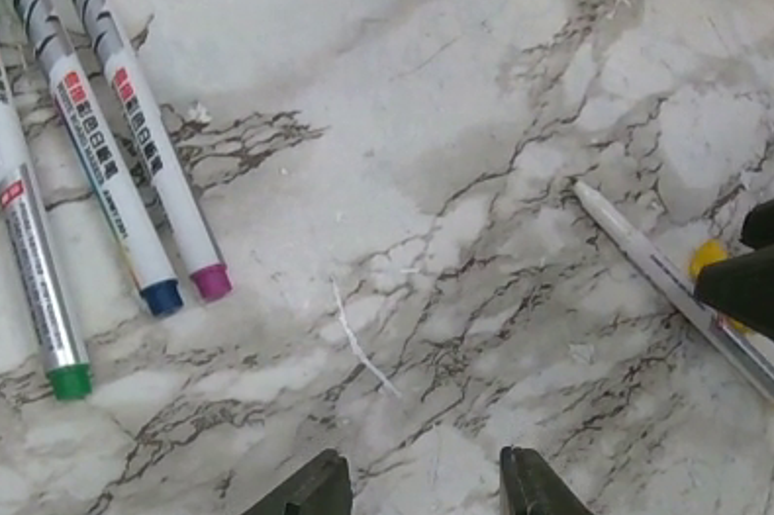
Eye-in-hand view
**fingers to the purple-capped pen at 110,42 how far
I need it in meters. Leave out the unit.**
0.152

